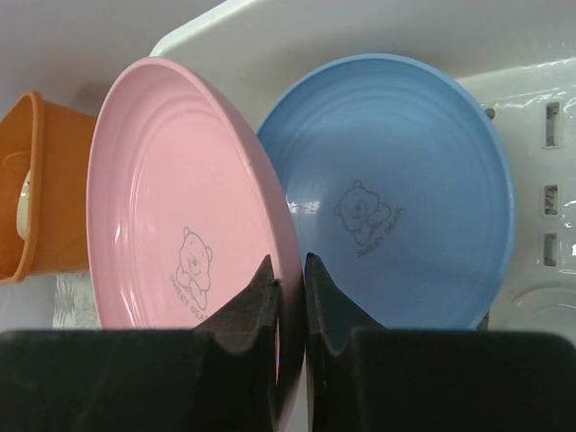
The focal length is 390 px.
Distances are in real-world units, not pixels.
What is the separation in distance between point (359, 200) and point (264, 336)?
19.5cm

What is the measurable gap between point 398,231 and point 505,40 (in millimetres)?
135

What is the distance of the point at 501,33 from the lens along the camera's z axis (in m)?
0.23

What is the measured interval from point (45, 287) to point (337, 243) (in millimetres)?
881

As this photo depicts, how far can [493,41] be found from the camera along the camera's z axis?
0.768 ft

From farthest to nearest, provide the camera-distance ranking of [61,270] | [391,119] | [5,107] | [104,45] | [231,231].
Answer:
[5,107], [61,270], [104,45], [391,119], [231,231]

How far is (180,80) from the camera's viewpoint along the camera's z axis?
16.5 centimetres

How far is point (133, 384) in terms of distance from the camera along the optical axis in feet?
0.11

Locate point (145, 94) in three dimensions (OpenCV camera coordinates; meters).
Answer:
(-0.070, -0.060, 0.191)

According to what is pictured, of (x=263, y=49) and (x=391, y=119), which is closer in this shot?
(x=391, y=119)

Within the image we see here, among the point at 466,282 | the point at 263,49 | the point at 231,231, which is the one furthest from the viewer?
the point at 263,49

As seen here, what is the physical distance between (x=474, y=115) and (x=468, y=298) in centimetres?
9.6

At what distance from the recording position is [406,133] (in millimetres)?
231

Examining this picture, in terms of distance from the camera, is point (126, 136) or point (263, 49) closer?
point (126, 136)

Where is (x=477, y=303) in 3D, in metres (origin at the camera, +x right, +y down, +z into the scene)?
(0.098, 0.046, 0.197)

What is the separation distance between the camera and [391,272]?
0.24 metres

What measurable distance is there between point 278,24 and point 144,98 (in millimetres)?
106

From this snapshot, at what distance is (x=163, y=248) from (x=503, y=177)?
184 millimetres

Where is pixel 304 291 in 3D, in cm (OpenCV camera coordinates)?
(0.5, 2.3, 12.0)

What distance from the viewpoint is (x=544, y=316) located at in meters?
0.24

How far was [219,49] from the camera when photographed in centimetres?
28.6

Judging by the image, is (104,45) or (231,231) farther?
(104,45)

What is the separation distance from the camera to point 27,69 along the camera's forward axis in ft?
1.98
